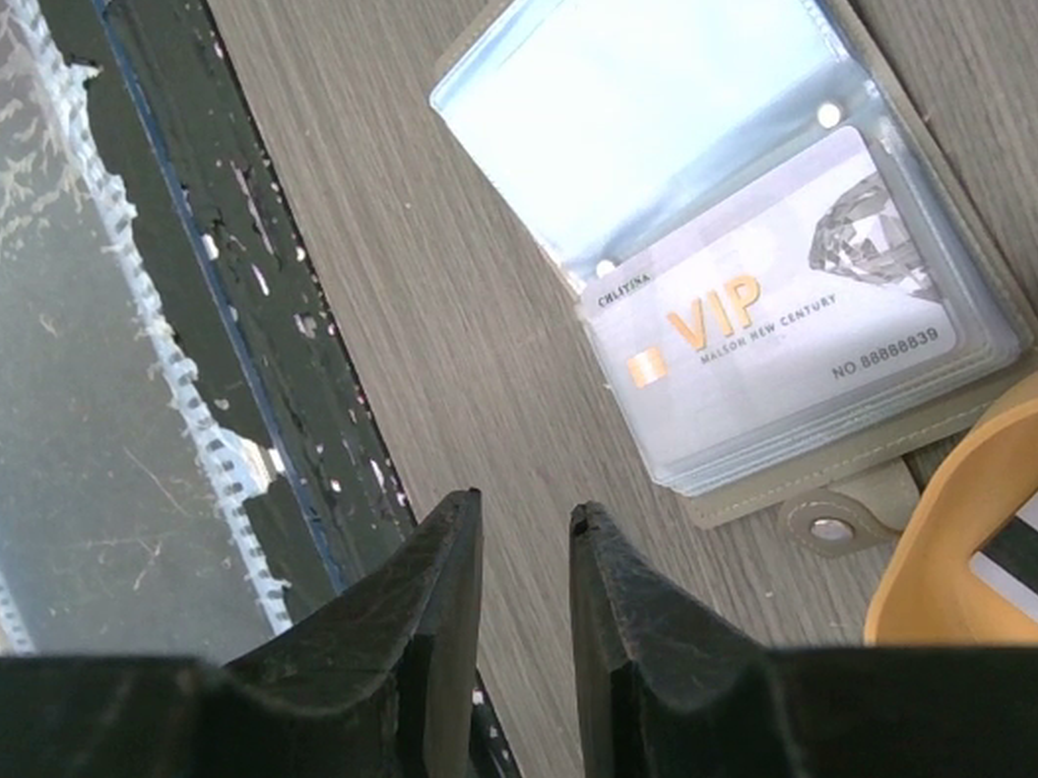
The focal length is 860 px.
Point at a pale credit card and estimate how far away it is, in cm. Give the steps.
Pixel: (773, 308)
Opposite edges: (608, 383), (906, 234)
Apparent span = √((906 − 608)² + (383 − 234)²) = 333 px
Actual span ≈ 8.6 cm
Depth = focal length × actual span / apparent span = 860 × 8.6 / 333 = 22.2 cm
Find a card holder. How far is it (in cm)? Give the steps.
Pixel: (668, 99)
Opposite edges: (570, 294), (904, 97)
Apparent span = √((904 − 570)² + (294 − 97)²) = 388 px
Actual span ≈ 9.8 cm
Depth = focal length × actual span / apparent span = 860 × 9.8 / 388 = 21.7 cm
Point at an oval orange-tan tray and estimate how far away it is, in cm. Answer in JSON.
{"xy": [934, 607], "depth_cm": 19.9}
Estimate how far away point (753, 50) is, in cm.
19.5
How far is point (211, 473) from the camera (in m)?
0.403
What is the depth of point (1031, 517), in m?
0.190
